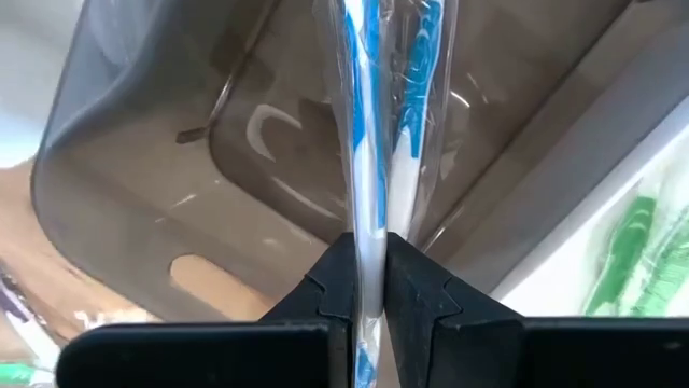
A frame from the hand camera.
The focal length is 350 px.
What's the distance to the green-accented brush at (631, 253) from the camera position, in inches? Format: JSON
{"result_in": 6.0}
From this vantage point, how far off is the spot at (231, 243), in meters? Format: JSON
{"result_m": 0.192}
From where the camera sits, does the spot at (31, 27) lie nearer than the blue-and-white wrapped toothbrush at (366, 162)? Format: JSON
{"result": false}
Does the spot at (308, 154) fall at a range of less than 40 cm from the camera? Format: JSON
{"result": true}
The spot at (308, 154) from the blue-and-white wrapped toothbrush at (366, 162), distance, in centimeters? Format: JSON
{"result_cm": 8.3}
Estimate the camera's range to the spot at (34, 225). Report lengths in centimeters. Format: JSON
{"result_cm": 20.8}
